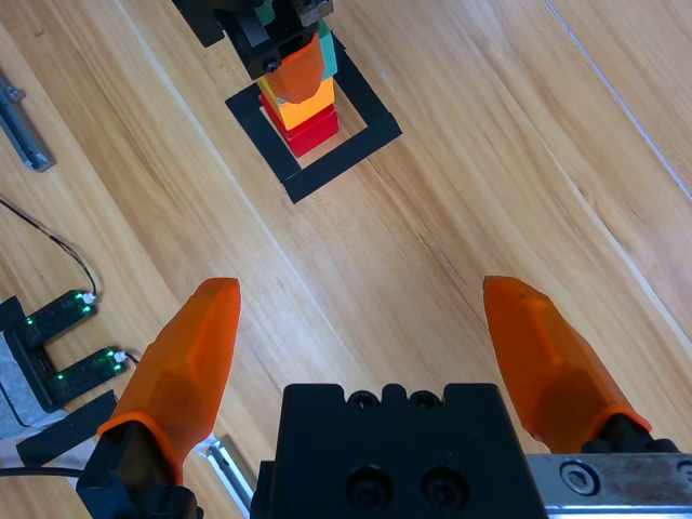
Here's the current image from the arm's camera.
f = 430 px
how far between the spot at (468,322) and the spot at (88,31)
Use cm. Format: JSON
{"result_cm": 39}
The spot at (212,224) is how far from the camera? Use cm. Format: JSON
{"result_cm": 34}
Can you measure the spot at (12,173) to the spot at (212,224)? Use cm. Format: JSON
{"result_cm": 17}
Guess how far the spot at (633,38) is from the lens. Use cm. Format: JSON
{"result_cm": 33}
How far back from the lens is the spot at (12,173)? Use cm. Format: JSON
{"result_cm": 34}
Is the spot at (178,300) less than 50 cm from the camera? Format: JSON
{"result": true}
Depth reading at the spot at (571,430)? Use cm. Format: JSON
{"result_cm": 10}
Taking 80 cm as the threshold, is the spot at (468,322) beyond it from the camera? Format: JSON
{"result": false}
